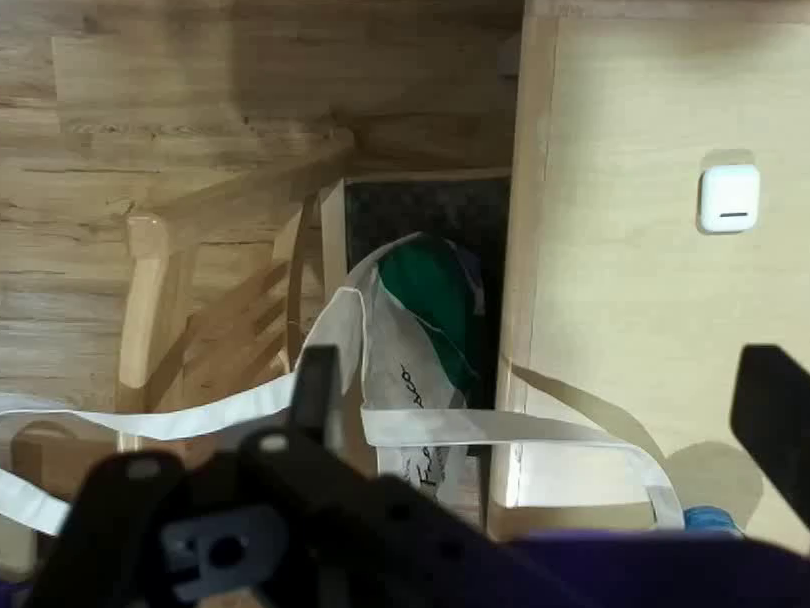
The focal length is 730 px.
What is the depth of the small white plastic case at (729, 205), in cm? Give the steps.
Actual size: about 5.3 cm
Endpoints: (729, 165), (729, 232)
Size in pixels = 232 - 165 = 67 px
Distance from the camera = focal length * actual size / size in pixels = 730 * 5.3 / 67 = 57.7 cm
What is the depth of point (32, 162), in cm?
150.8
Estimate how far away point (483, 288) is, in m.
0.934
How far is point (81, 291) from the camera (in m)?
1.585
